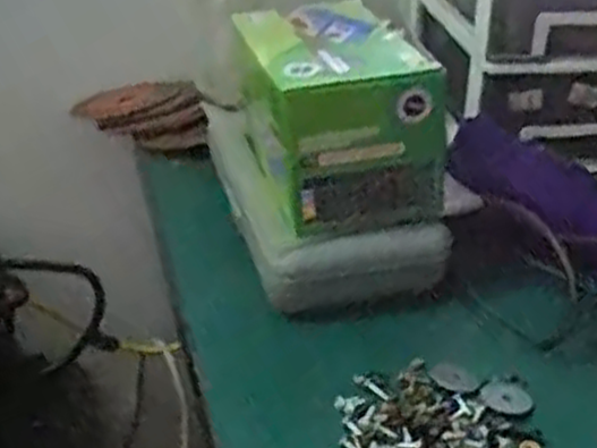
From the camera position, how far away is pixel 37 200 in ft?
3.384

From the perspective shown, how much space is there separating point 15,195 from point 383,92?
609mm

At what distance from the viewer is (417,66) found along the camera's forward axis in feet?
1.799

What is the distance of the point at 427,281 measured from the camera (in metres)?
0.585

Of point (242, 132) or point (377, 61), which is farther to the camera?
point (242, 132)

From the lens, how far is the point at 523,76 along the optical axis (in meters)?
0.727

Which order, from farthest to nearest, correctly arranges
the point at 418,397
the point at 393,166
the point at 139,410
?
the point at 139,410, the point at 393,166, the point at 418,397

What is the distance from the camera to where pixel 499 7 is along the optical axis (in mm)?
694

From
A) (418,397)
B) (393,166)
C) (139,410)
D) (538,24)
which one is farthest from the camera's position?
(139,410)

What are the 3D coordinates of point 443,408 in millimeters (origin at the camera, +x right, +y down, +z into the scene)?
(81, 103, 501)

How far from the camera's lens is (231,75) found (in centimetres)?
85.6

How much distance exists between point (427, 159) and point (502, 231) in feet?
0.246

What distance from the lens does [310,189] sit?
555 millimetres

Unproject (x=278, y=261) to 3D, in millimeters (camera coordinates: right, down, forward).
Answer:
(-13, 23, 571)

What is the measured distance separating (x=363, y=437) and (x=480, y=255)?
0.539ft

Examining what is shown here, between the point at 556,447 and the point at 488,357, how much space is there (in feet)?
0.251

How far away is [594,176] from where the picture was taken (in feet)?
2.461

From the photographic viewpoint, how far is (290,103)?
540mm

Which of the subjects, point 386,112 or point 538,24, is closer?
point 386,112

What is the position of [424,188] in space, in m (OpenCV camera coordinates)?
(0.081, -0.023, 0.579)

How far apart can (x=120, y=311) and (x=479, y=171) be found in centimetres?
60.4

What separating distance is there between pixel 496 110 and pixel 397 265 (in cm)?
21.5

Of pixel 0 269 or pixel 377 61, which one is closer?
pixel 377 61
